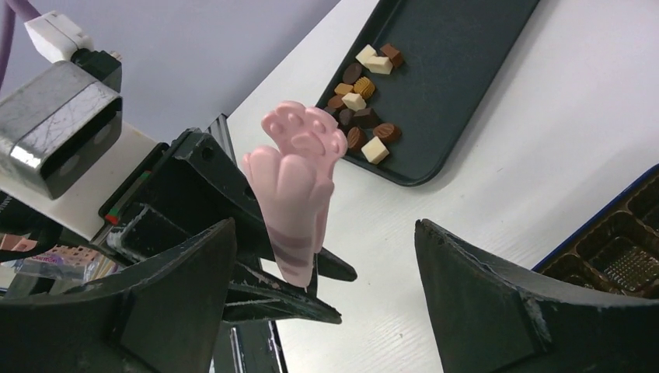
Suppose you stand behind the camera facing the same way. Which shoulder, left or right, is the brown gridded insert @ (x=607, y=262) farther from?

left

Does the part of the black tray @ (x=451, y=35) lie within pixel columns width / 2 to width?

yes

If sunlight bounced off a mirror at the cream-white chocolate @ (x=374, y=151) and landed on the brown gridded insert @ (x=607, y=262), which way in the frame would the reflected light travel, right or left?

right

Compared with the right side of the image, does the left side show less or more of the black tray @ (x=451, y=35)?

less

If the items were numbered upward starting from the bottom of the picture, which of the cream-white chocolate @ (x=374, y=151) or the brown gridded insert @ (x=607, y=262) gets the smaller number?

the brown gridded insert

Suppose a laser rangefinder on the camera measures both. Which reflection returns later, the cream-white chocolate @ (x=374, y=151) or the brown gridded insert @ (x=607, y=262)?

the cream-white chocolate

